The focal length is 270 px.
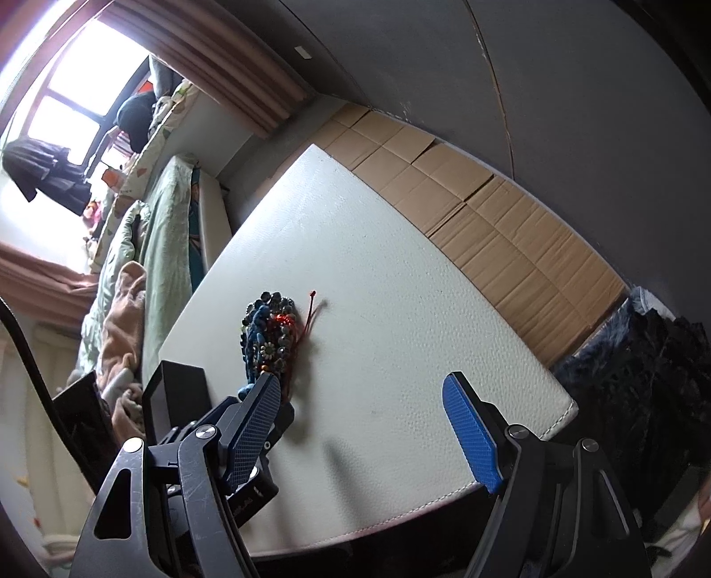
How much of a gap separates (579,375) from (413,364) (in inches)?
18.52

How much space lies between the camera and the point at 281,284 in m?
0.250

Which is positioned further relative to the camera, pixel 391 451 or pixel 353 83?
pixel 353 83

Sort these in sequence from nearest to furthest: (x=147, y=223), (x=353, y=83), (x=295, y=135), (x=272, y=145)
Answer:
(x=147, y=223) → (x=353, y=83) → (x=295, y=135) → (x=272, y=145)

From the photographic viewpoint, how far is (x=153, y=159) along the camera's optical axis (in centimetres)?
112.3

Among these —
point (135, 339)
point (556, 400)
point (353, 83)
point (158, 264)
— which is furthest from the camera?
point (353, 83)

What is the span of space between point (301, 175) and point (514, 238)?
1.669 feet

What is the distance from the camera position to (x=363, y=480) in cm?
15.4

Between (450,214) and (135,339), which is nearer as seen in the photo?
(135,339)

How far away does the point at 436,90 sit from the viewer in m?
0.516

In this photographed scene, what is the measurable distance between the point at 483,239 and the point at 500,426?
61.2 centimetres

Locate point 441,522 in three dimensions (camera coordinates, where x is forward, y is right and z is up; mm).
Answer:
(123, 50, -132)

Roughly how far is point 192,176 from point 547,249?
60.23 inches

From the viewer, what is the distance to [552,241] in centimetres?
50.3

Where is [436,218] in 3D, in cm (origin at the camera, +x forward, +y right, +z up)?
(68.1, 20.3, 23.2)

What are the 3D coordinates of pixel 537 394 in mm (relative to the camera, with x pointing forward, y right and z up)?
(115, 92, -46)

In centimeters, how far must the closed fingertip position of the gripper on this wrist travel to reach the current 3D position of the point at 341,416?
6.5

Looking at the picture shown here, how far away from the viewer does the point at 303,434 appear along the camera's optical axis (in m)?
0.192

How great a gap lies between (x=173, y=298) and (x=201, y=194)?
79.1 centimetres

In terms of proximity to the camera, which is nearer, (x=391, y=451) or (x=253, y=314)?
(x=391, y=451)

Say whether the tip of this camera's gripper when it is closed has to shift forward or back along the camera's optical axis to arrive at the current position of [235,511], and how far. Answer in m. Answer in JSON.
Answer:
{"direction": "back", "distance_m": 0.031}

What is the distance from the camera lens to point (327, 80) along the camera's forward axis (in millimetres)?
1011

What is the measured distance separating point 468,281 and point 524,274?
0.481m

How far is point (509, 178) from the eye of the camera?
1.946ft

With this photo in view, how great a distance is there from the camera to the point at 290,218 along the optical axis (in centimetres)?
27.0

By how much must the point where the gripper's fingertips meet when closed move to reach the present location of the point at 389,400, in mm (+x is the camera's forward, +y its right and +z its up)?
(34, 18, -22)

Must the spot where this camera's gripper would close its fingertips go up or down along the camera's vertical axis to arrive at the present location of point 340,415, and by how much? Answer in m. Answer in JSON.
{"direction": "down", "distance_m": 0.039}
